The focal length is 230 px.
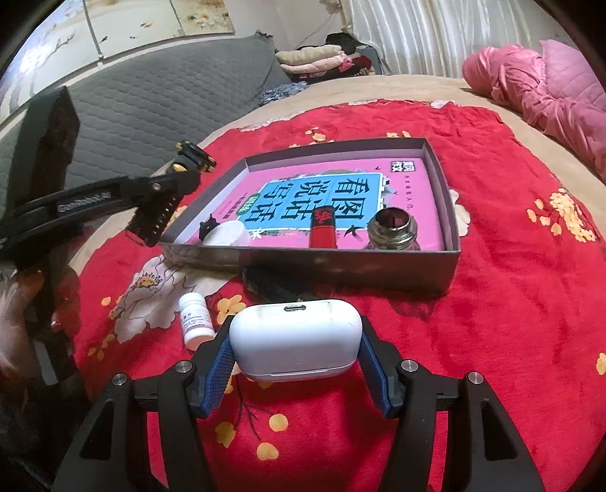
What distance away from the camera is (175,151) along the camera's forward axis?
0.775m

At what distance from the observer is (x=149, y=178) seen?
131mm

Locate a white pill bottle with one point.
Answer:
(195, 320)

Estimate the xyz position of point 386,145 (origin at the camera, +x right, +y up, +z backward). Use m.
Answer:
(0.124, 0.161, -0.284)

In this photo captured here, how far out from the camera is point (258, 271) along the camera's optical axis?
0.186 meters

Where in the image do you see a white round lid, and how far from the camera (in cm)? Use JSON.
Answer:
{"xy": [231, 235], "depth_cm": 22.7}

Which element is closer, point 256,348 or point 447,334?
point 256,348

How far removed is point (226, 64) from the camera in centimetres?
93.5

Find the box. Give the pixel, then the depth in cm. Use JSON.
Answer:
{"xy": [341, 265], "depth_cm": 15.8}

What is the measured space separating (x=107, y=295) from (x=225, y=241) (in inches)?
9.39

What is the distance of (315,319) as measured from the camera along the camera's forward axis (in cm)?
9.0

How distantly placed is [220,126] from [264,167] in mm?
826

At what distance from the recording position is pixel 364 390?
118 millimetres

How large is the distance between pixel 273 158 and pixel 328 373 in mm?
350

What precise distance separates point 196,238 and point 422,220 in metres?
0.259

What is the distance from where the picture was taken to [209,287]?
21.7 cm

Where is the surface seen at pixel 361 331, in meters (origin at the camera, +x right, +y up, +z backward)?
(0.027, -0.031, -0.096)

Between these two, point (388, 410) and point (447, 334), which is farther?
point (447, 334)

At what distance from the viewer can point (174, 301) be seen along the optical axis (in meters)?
0.219

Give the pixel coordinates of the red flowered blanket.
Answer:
[511,303]

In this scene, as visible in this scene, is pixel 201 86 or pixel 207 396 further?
pixel 201 86
